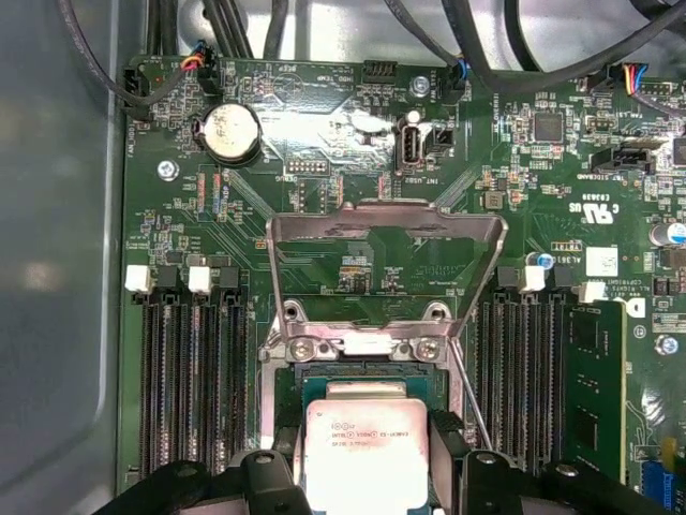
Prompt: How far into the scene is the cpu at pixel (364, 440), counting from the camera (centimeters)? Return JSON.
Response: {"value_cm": 14.8}

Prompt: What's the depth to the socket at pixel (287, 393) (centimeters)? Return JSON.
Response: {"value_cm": 15.8}

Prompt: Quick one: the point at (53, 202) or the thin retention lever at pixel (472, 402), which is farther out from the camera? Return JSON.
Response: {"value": "thin retention lever at pixel (472, 402)"}

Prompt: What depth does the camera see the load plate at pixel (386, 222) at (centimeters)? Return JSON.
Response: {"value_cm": 16.2}

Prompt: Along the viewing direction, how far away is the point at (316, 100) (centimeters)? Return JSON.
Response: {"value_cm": 16.2}

